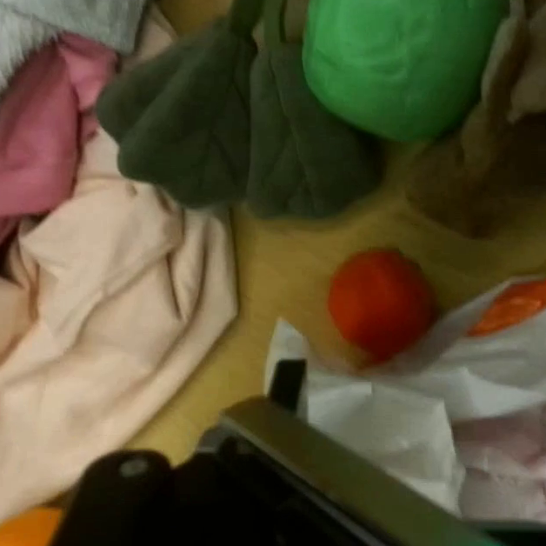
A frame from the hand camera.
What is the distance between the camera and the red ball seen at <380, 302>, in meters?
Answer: 0.270 m.
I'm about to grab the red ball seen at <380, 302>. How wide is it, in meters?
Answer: 0.045 m.
